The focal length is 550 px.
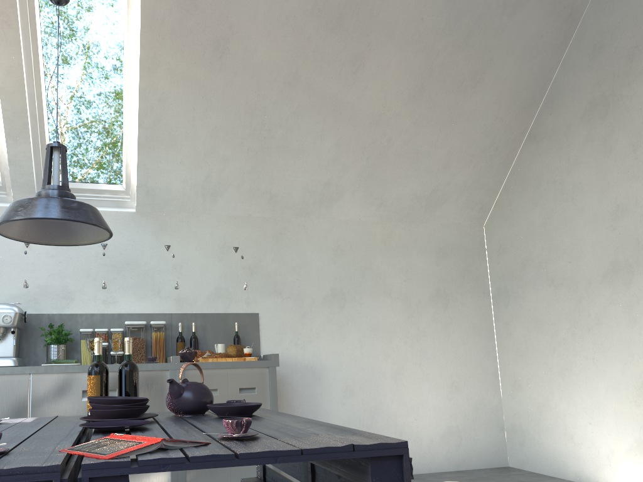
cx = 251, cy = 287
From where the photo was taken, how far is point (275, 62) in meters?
4.17

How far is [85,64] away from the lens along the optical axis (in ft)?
13.4

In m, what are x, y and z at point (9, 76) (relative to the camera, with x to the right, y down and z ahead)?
(-1.71, -1.49, 3.88)

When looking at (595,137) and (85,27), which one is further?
(595,137)

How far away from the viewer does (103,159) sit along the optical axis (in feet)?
15.0

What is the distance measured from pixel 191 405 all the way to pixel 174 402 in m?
0.07

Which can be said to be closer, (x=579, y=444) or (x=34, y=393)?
(x=34, y=393)

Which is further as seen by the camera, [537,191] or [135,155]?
[537,191]

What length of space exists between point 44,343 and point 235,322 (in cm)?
157

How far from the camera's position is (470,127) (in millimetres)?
4840

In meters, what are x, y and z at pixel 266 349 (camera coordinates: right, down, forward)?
(0.11, 0.54, 4.83)

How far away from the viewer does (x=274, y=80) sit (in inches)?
167

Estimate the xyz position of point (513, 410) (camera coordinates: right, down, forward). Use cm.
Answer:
(243, 116, 518)

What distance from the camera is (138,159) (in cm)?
444

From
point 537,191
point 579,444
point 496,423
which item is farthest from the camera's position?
point 496,423

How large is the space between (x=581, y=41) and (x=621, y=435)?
3.09 metres

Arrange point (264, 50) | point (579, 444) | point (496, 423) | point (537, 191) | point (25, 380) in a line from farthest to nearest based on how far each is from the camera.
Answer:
1. point (496, 423)
2. point (537, 191)
3. point (579, 444)
4. point (264, 50)
5. point (25, 380)

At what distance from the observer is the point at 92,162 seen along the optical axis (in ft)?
15.0

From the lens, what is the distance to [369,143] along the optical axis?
15.6ft

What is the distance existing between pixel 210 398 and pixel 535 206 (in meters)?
3.89

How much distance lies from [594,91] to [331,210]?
2265 millimetres

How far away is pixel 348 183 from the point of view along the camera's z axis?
4.96m

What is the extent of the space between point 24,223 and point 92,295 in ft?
7.87
